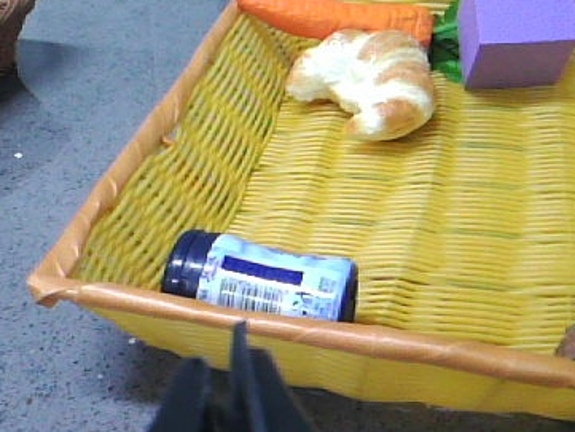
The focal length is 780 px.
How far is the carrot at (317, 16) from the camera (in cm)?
53.5
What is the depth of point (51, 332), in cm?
38.2
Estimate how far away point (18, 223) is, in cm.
46.2
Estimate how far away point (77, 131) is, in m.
0.558
